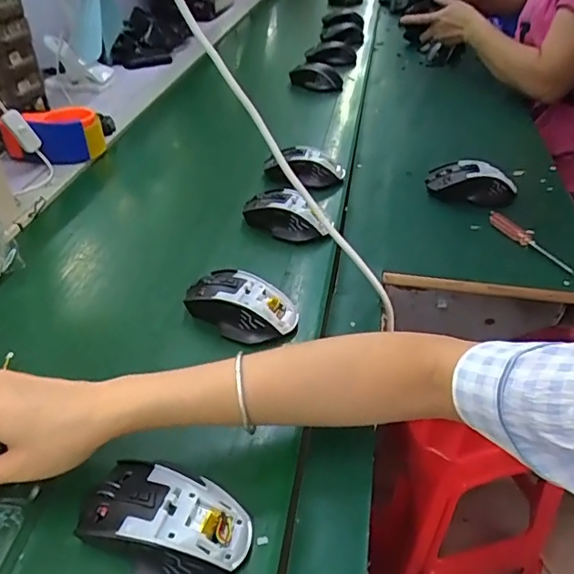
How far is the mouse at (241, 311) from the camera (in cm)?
50.9
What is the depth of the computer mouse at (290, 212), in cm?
63.7
